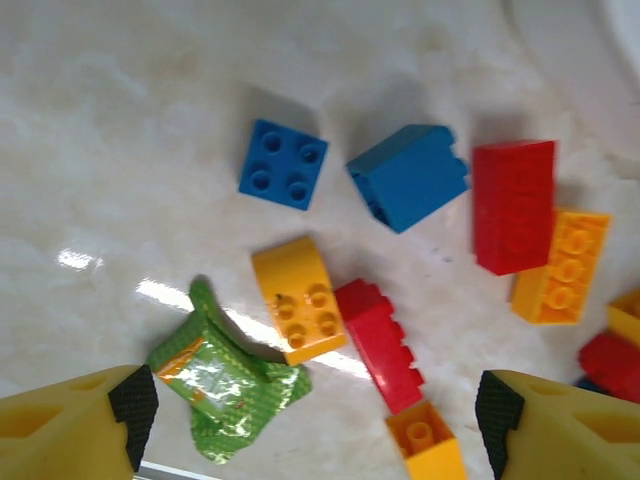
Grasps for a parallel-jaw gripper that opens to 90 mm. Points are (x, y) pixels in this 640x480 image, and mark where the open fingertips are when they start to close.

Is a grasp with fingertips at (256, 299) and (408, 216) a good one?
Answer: No

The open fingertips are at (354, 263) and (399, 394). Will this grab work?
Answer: Yes

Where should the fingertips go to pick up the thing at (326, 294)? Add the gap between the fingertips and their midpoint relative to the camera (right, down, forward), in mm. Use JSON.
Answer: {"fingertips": [[252, 350], [397, 269]], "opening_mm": 85, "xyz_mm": [6, 34, 201]}

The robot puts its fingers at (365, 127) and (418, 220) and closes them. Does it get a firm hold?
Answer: Yes

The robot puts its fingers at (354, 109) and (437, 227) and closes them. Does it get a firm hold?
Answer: Yes

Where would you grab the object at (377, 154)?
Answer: [[357, 108], [432, 230]]

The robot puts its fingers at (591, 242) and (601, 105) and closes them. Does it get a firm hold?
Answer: No

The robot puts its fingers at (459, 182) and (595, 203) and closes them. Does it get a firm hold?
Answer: Yes

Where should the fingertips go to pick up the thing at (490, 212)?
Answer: [[463, 210], [595, 198]]

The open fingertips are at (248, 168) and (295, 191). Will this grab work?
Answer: No

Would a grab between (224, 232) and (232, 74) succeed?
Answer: No

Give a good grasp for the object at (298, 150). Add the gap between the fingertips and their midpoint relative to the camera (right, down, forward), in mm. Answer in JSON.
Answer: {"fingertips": [[263, 220], [294, 101]], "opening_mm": 55, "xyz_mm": [-16, -36, 177]}

